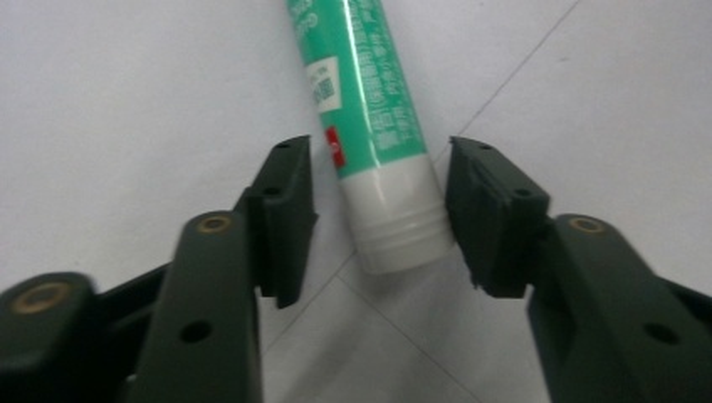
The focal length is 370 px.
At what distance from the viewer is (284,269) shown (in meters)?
0.075

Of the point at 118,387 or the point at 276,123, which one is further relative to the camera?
the point at 276,123

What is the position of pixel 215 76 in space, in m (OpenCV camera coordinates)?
(-0.043, -0.039, 0.112)

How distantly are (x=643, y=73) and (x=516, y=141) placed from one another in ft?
0.143

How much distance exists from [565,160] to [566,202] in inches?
0.50

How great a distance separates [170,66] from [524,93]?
10.9cm

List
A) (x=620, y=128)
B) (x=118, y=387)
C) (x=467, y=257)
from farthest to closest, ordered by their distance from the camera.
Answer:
1. (x=620, y=128)
2. (x=467, y=257)
3. (x=118, y=387)

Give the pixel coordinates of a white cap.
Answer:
(397, 215)

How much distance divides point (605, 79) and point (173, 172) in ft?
0.441

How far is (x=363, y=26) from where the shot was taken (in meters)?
0.087

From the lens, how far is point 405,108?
0.292ft

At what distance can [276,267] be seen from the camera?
0.074 meters

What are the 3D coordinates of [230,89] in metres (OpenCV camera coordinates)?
(-0.038, -0.034, 0.112)

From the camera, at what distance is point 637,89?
4.29 inches

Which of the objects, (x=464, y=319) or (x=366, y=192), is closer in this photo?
(x=366, y=192)

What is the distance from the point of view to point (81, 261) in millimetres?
113

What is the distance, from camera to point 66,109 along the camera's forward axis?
0.369 feet

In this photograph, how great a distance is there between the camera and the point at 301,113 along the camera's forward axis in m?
0.111
